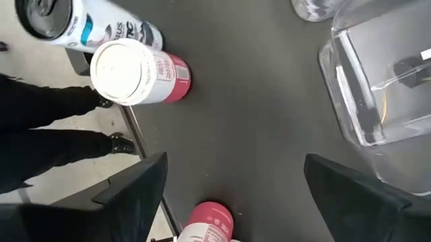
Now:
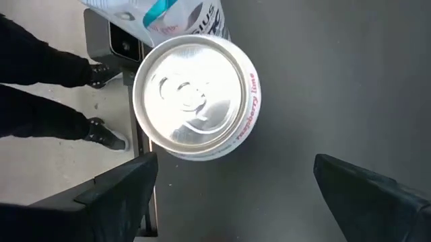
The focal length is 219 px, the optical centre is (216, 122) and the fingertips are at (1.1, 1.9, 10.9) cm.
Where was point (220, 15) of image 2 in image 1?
[131, 24]
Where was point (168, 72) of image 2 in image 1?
[106, 63]
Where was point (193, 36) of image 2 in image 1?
[108, 42]
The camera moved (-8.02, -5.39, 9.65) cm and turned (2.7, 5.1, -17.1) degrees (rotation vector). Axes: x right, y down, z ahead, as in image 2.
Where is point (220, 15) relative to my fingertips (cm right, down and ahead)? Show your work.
Match in image 1: (131, 24)
Lens distortion: small
Corrected for the turn = (131, 24) rotated by (-2.7, -5.1, 17.1) degrees = (142, 9)
Disparity in x = 142 - 220 = -78 px
Pixels from centre = 142 - 216 = -74 px
Depth = (focal length * move right - pixels from centre * move ahead) / disparity = (219 * (-8.02) - (-74) * 9.65) / (-78) = (-1756.38 - (-714.1)) / (-78) = -1042.28 / (-78) = 13.4 cm
Right of the camera = (x - centre x) * depth / focal length = (220 - 216) * 13.4 / 219 = 0.2 cm
Down from the camera = (y - centre y) * depth / focal length = (15 - 122) * 13.4 / 219 = -6.5 cm
From the fingertips = (right, down, depth) - fingertips = (0.2, -6.5, 13.4) - (1.1, 1.9, 10.9) = (-0.9, -8.4, 2.5) cm
Between the fingers? no
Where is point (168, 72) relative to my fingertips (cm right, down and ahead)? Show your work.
Match in image 1: (106, 63)
Lens distortion: small
Corrected for the turn = (106, 63) rotated by (-2.7, -5.1, 17.1) degrees = (105, 38)
Disparity in x = 105 - 168 = -63 px
Pixels from centre = 105 - 216 = -111 px
Depth = (focal length * move right - pixels from centre * move ahead) / disparity = (219 * (-8.02) - (-111) * 9.65) / (-63) = (-1756.38 - (-1071.15)) / (-63) = -685.23 / (-63) = 10.9 cm
Right of the camera = (x - centre x) * depth / focal length = (168 - 216) * 10.9 / 219 = -2.4 cm
Down from the camera = (y - centre y) * depth / focal length = (72 - 122) * 10.9 / 219 = -2.5 cm
From the fingertips = (right, down, depth) - fingertips = (-2.4, -2.5, 10.9) - (1.1, 1.9, 10.9) = (-3.5, -4.4, 0.0) cm
Between the fingers? no
